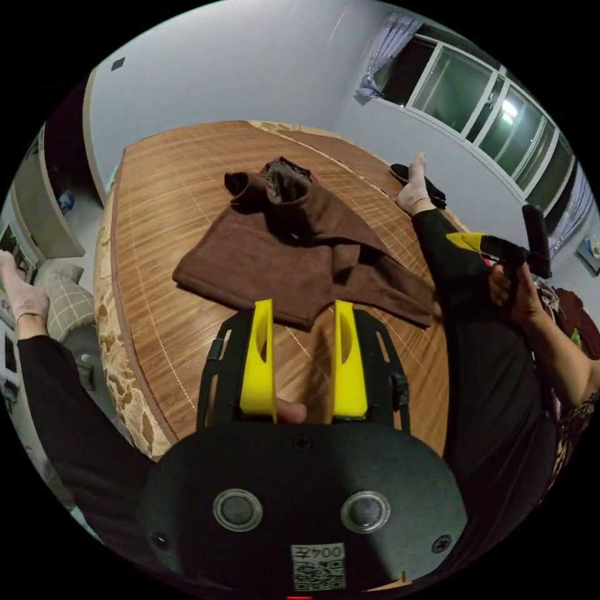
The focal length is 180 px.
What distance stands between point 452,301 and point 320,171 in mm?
600

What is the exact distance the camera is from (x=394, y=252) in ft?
1.311

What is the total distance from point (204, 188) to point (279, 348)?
0.417 meters

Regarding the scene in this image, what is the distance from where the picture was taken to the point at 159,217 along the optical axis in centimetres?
26.0

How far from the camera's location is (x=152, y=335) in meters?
0.172

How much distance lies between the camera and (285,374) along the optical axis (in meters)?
0.205

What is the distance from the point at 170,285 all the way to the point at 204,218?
0.528ft

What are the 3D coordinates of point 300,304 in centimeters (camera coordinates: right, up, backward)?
(-0.4, 0.1, -24.7)

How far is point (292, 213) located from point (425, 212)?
0.538 meters

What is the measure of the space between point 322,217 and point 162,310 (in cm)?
29.0

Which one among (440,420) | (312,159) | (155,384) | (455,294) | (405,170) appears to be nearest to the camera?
(155,384)

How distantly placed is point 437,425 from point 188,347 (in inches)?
16.40

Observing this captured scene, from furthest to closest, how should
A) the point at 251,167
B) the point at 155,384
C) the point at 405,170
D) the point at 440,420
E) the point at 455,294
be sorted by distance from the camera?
the point at 405,170 > the point at 251,167 > the point at 455,294 > the point at 440,420 > the point at 155,384

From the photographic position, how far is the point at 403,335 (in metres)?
0.277

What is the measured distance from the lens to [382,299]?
0.296 metres

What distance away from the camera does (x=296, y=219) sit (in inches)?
10.91

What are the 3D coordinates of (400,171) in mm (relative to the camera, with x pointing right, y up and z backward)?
(630, 854, -829)

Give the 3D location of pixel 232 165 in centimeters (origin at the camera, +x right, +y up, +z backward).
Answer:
(-21.9, 43.2, -42.0)

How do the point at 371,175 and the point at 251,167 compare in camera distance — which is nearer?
the point at 251,167

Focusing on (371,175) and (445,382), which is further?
(371,175)

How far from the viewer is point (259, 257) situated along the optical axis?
274mm

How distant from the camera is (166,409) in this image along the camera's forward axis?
0.140 metres

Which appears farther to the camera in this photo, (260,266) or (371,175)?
(371,175)
